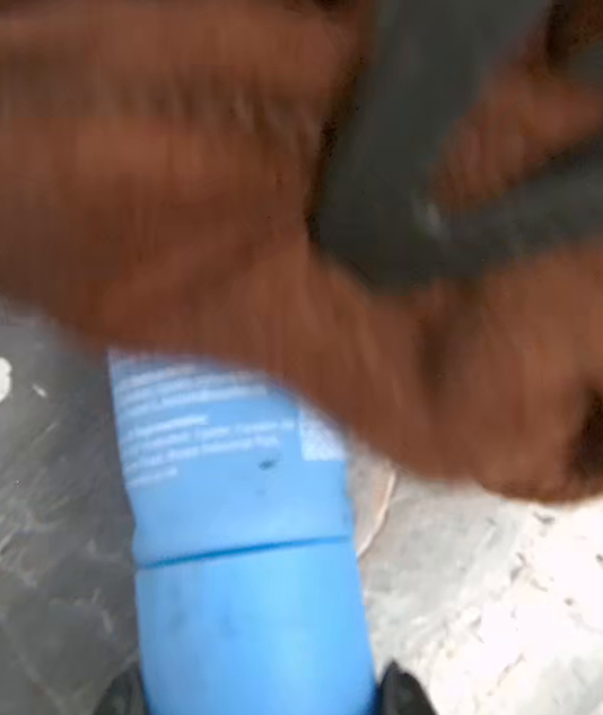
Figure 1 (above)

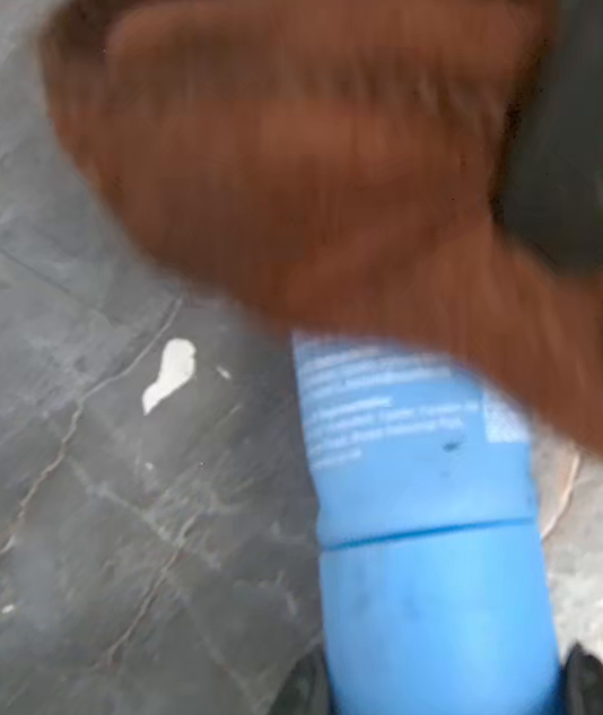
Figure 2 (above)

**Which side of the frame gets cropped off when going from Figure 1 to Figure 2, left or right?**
right

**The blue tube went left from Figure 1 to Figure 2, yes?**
no

